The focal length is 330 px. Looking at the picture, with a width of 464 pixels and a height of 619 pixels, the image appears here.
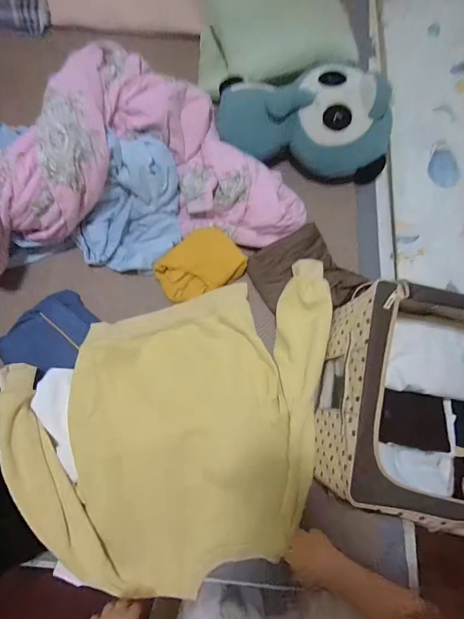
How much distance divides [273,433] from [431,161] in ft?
3.276

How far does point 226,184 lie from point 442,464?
81.9cm

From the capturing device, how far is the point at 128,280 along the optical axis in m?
0.951

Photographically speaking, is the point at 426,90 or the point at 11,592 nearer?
the point at 11,592

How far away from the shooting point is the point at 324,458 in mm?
661

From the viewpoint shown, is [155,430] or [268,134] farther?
[268,134]

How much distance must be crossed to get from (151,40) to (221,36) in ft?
1.216

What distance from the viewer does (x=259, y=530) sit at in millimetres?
716

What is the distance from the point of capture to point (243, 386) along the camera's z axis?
2.615ft

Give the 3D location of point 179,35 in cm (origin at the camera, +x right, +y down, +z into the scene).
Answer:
(-18.8, -97.5, 115.9)

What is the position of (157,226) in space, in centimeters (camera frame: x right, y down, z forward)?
(-20.8, -23.1, 90.8)

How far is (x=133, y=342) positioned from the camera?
30.84 inches

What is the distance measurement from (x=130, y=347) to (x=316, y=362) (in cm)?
44.1

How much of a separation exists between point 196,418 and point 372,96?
0.971m

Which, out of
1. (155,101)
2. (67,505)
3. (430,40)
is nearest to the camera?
(67,505)

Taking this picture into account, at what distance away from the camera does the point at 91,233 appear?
874 mm

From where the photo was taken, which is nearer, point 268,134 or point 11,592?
point 11,592

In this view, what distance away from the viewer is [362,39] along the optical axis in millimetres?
1197

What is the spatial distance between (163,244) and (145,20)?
0.895m

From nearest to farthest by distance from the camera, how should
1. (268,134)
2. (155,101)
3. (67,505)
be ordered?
1. (67,505)
2. (155,101)
3. (268,134)

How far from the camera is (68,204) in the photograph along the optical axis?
2.501 ft

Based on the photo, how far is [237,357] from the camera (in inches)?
31.68

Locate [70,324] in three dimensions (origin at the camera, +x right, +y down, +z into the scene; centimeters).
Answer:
(-40.4, 3.7, 81.6)
